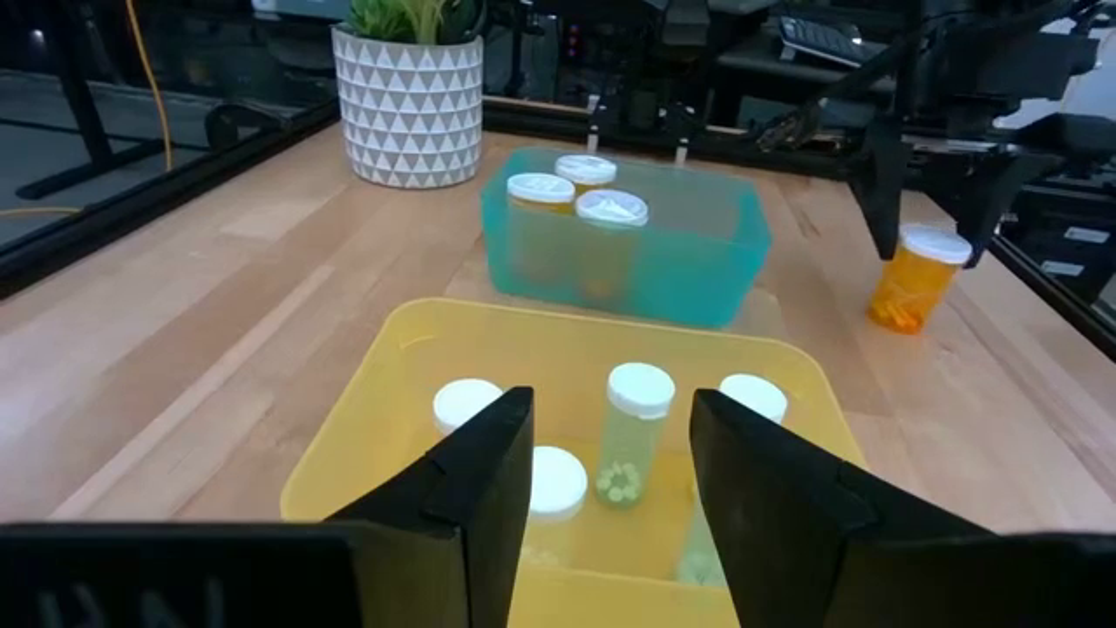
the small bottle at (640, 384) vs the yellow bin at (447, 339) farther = the yellow bin
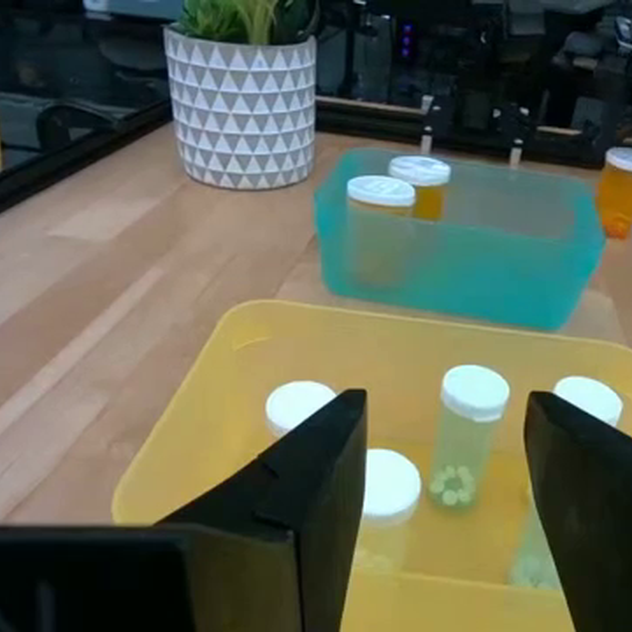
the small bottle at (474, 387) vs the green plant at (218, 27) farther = the green plant
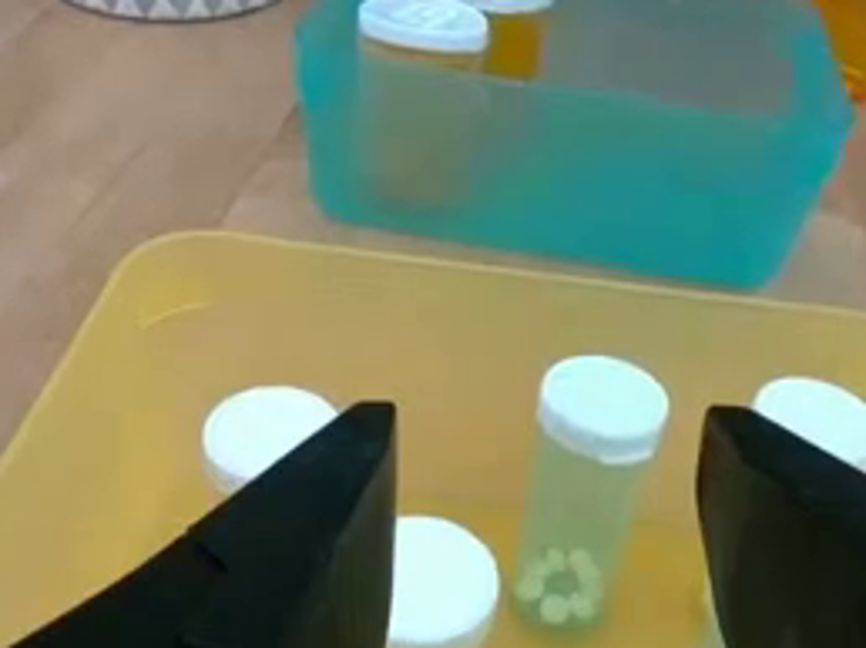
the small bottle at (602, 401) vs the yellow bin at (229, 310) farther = the yellow bin
